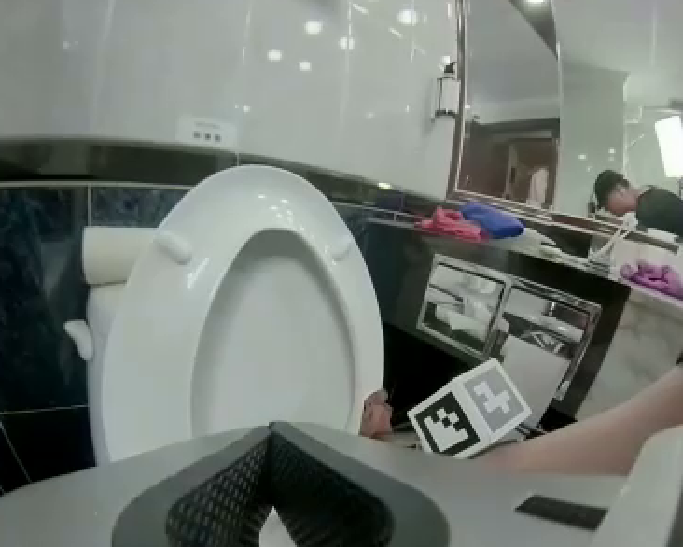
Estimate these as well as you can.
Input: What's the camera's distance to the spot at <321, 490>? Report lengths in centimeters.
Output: 7 centimeters
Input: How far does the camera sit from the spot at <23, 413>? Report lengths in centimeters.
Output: 27 centimeters
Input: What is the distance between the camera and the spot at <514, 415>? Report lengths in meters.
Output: 0.23 meters
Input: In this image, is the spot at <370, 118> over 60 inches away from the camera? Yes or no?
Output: no
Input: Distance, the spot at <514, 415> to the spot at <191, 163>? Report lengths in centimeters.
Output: 52 centimeters
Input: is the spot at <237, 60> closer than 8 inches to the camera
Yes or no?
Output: no
